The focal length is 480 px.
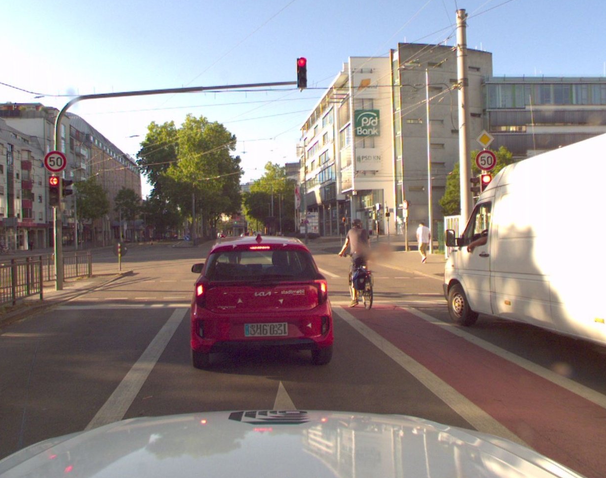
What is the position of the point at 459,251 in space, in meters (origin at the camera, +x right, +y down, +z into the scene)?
(2.52, 0.18, 8.08)

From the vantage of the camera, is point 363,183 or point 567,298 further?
point 363,183

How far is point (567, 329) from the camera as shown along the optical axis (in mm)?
5589

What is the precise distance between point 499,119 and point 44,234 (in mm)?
69715

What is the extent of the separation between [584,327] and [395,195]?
2389 inches

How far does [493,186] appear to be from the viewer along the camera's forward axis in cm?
721

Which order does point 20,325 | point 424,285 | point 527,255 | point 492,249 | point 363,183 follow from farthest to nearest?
point 363,183 → point 424,285 → point 20,325 → point 492,249 → point 527,255

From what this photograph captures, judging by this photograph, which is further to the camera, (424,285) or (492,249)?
(424,285)

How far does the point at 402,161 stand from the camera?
62.9 metres

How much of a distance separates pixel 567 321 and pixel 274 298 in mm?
3211

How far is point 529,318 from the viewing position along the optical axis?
246 inches

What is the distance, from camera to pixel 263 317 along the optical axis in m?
5.18

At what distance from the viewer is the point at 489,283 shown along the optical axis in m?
7.11

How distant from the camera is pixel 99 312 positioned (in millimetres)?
9082

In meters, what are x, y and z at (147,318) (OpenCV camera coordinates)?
(-2.81, 1.41, 8.47)

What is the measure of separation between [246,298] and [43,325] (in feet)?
15.5

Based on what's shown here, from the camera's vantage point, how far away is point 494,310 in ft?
23.3

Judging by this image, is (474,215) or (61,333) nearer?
(61,333)

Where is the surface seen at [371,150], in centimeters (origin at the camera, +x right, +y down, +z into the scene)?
(925, -1216, 6704)

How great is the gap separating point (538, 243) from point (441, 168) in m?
60.9

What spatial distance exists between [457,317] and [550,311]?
95.5 inches

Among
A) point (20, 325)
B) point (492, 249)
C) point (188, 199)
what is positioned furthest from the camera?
point (188, 199)

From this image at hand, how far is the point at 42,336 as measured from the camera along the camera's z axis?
6.99 metres
